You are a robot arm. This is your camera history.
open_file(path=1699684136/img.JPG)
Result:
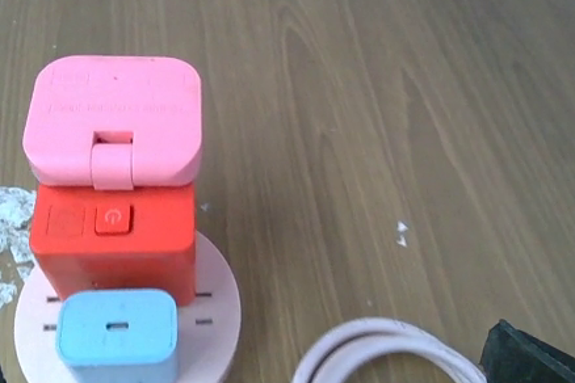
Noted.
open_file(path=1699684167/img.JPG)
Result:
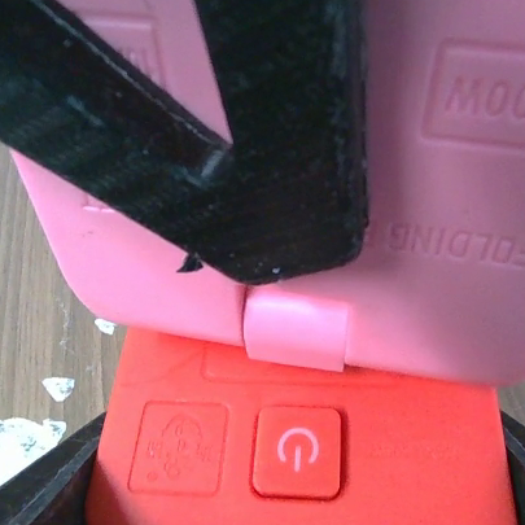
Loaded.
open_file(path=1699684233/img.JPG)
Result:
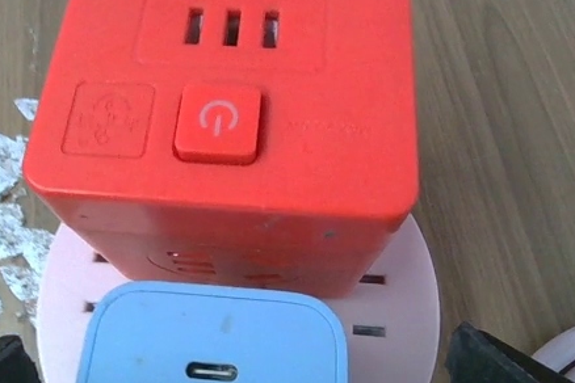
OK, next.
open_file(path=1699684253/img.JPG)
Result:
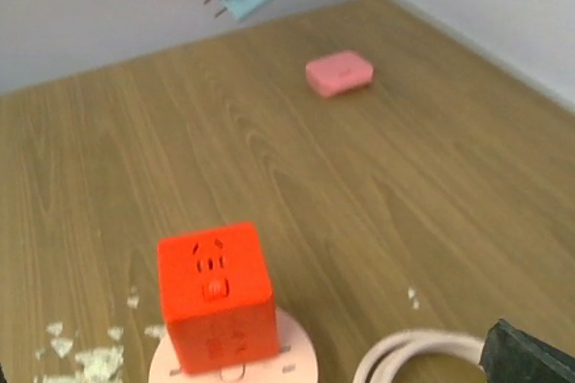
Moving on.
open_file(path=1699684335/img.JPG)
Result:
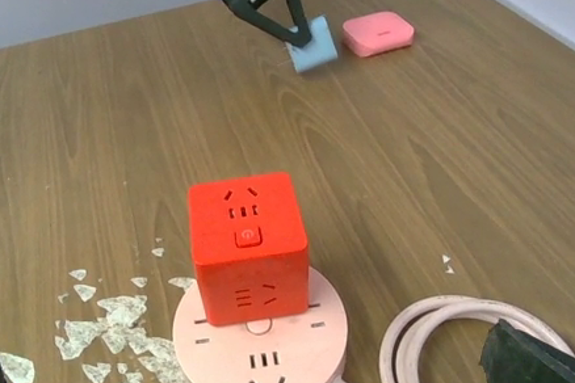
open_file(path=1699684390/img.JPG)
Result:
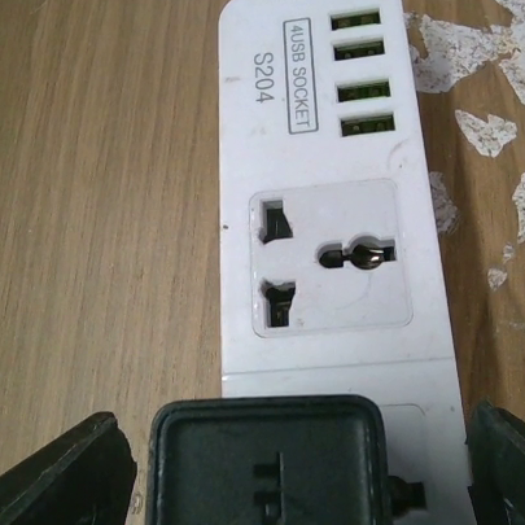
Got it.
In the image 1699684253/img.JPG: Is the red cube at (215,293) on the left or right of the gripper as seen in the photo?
Left

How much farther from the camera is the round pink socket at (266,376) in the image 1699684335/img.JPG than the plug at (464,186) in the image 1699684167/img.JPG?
8.7in

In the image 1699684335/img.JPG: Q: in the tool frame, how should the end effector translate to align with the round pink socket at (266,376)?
Right 0.5in, down 5.4in

